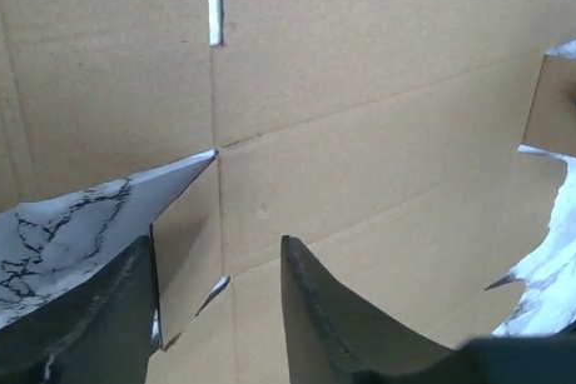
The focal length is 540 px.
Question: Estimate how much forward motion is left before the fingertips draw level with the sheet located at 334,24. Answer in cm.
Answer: about 6.0 cm

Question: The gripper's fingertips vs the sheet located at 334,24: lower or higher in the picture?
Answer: lower

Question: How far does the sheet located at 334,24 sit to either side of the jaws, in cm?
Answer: right: 3.5 cm

